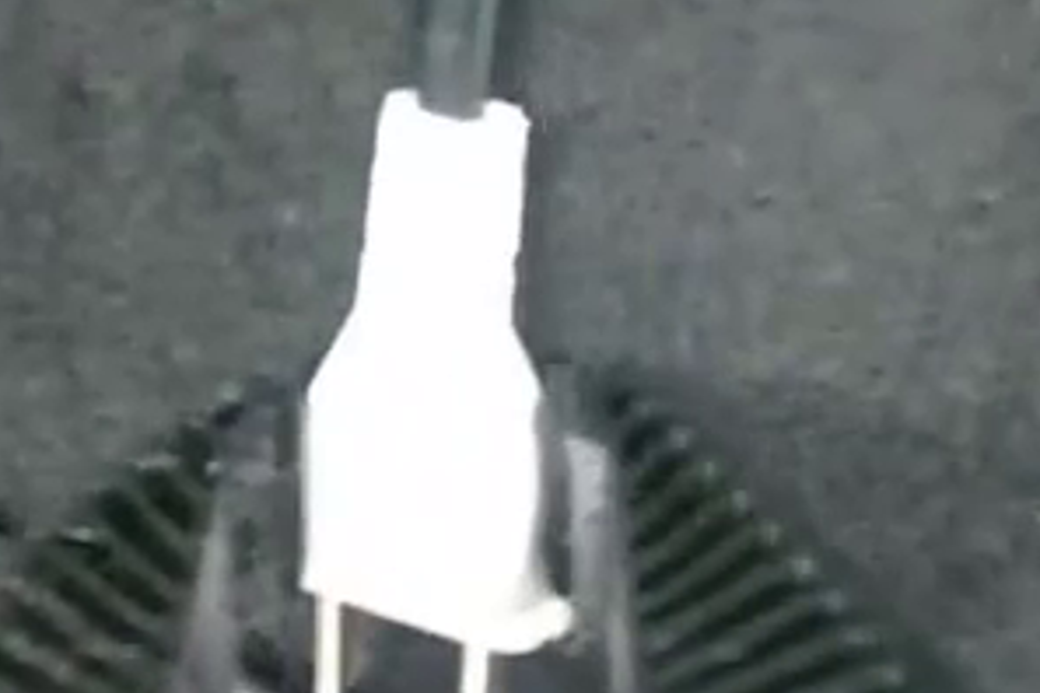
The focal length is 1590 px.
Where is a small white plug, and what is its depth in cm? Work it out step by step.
Location: (421, 432)
Opposite edges: (303, 434), (541, 414)
Size in pixels = √((541 - 303)² + (434 - 414)²) = 239 px
Actual size ≈ 1.8 cm
Depth = focal length × actual size / size in pixels = 1590 × 1.8 / 239 = 12.0 cm
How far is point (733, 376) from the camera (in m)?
0.124
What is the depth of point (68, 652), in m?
0.098
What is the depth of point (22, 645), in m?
0.097
